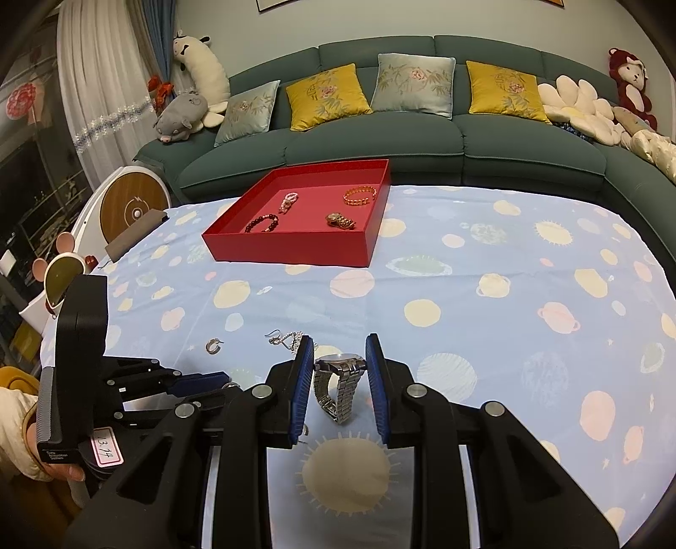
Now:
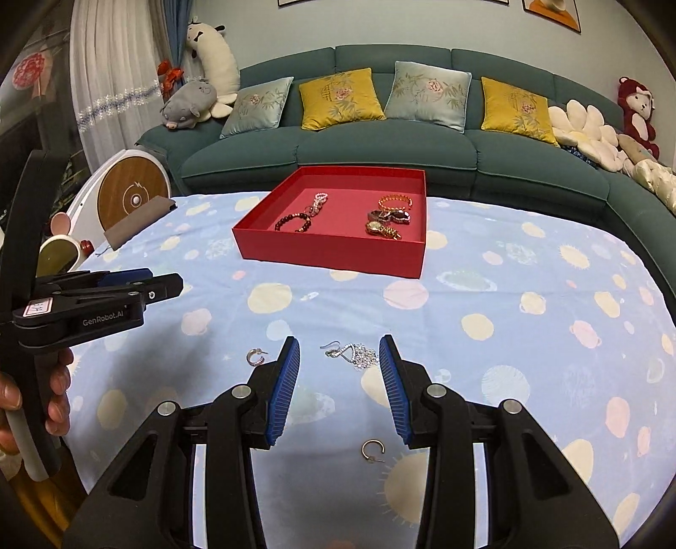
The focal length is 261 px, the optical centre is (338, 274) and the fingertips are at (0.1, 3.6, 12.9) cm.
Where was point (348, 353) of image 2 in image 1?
[288, 341]
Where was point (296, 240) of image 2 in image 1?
[260, 240]
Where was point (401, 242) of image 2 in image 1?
[352, 232]
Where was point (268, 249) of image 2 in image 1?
[236, 251]
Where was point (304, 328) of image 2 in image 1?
[255, 319]
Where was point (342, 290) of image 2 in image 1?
[293, 283]
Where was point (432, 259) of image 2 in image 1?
[386, 247]
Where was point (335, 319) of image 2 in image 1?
[282, 310]
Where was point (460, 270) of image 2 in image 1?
[414, 256]
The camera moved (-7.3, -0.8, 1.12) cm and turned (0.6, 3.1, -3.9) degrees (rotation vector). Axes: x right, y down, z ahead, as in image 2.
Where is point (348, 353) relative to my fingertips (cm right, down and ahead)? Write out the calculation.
Match in image 1: (288, 341)
Lens distortion: small
Without the rotation = (288, 341) rotated by (-0.6, -3.1, 3.9) degrees = (268, 341)
Shift in x = 268 - 348 = -80 px
Pixels from centre = 268 - 338 = -70 px
Depth = (focal length * move right - pixels from centre * move ahead) / shift = (261 * (-7.3) - (-70) * 1.12) / (-80) = (-1905.3 - (-78.4)) / (-80) = -1826.9 / (-80) = 22.8 cm
Right of the camera: about 1.0 cm
Down from the camera: about 7.2 cm
Offset = (right, down, depth) - fingertips = (1.0, 7.2, 22.8) - (0.1, 3.6, 12.9) = (0.9, 3.6, 9.9) cm
Would closing now pinch that exact spot? no
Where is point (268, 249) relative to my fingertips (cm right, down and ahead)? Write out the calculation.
Match in image 1: (236, 251)
Lens distortion: too large to triangulate
Depth: about 32.0 cm
Right of the camera: about -8.8 cm
Down from the camera: about -3.1 cm
Offset = (right, down, depth) - fingertips = (-8.8, -3.1, 32.0) - (0.1, 3.6, 12.9) = (-8.9, -6.7, 19.1) cm
Would closing now pinch that exact spot? no
